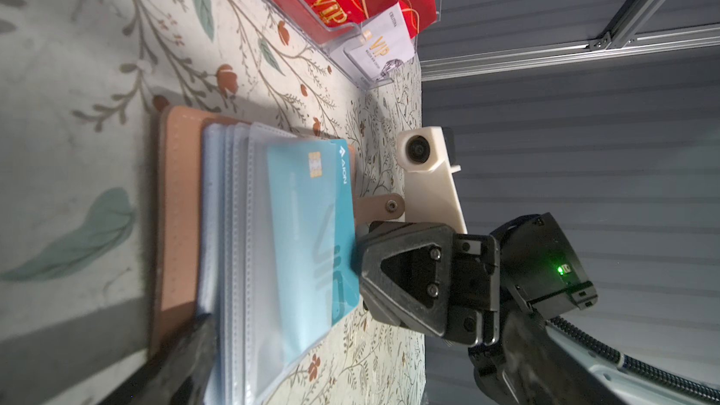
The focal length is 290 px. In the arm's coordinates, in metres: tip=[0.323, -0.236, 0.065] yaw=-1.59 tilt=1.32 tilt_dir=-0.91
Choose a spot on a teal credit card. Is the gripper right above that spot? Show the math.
Teal credit card: at (310, 186)
Going straight down, the gripper lands at: (259, 320)
Gap right in the image ~ 0.022 m
Gap up in the image ~ 0.046 m
Image right, in the arm's axes = (cos(yaw), sin(yaw)) = (cos(-1.59), sin(-1.59)) = (-0.019, -1.000)
Image up, in the arm's axes = (-sin(yaw), cos(yaw)) = (1.000, -0.019)
Move = gap right * image right + gap up * image up = 0.022 * (-0.019, -1.000) + 0.046 * (1.000, -0.019) = (0.046, -0.023) m
Goal = tip + move = (0.323, -0.236) + (0.046, -0.023) = (0.369, -0.259) m
Length of the move = sqrt(0.046**2 + (-0.023)**2) = 0.051 m
Lined up (within 0.02 m)? 0.051 >= 0.02, so no
